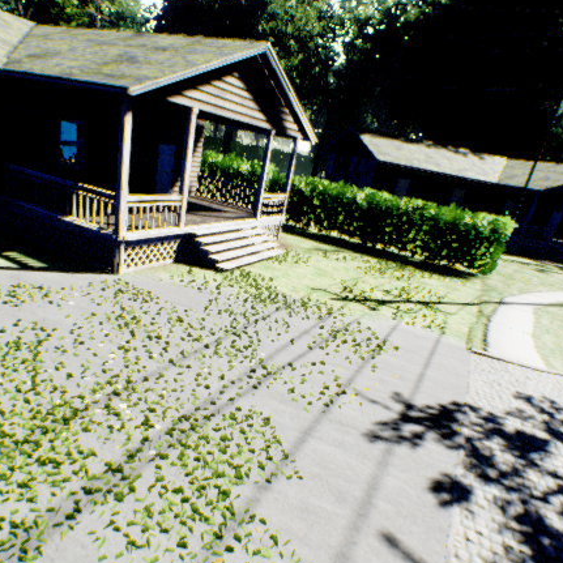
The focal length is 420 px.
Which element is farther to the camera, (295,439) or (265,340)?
(265,340)

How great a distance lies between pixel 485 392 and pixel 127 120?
392 inches

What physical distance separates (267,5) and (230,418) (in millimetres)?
64285

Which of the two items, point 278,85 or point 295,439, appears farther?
point 278,85

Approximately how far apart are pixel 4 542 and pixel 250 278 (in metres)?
10.0

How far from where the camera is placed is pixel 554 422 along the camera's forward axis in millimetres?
7957

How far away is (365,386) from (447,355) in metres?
3.33

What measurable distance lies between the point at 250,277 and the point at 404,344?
5136 millimetres

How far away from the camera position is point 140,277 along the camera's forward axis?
11.2 meters

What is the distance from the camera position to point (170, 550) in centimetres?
382

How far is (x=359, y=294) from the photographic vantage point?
13804mm

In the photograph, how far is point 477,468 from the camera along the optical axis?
20.3 feet

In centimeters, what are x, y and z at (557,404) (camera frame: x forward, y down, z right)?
(873, 255, 561)

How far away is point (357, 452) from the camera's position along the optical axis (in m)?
5.96

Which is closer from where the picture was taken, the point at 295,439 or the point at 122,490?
the point at 122,490

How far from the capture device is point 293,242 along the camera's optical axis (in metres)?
20.0

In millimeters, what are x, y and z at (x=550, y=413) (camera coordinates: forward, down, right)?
(8290, 2604, 5212)

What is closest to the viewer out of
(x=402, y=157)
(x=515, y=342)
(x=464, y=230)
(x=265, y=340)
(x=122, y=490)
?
(x=122, y=490)

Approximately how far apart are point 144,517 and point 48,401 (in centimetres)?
242

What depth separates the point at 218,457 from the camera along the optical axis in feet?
17.0

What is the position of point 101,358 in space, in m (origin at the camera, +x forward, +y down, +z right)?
(6.90, 1.34, -3.10)

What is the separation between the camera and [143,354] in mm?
7350

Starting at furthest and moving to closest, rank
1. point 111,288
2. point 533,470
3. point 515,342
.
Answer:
point 515,342 → point 111,288 → point 533,470
